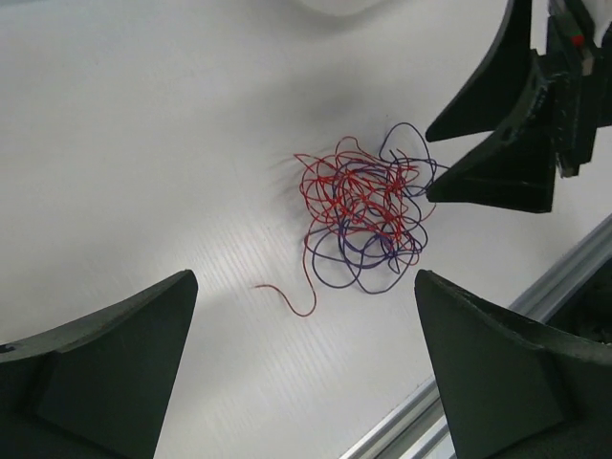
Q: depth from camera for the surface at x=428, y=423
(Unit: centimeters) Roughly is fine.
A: Roughly 37 centimeters from the viewpoint.
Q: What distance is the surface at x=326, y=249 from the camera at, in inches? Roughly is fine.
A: The surface at x=326, y=249 sits about 14 inches away.
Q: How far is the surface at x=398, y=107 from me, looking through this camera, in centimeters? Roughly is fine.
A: Approximately 41 centimeters.
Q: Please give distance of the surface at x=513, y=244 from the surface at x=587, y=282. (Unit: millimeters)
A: Straight line: 137 millimeters.
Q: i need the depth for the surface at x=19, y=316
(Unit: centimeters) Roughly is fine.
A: The surface at x=19, y=316 sits about 25 centimeters away.
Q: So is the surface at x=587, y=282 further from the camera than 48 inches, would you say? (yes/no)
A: no
